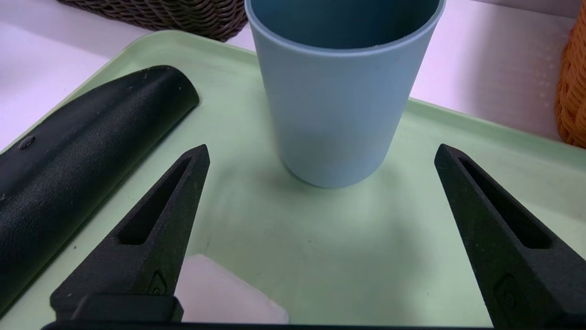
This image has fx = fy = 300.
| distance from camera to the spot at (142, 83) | 0.189m |
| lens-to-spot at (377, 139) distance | 0.142m |
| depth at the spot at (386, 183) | 0.186m |
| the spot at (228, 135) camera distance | 0.212m |
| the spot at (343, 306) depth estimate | 0.150m |
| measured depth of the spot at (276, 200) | 0.184m |
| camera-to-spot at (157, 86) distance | 0.190m |
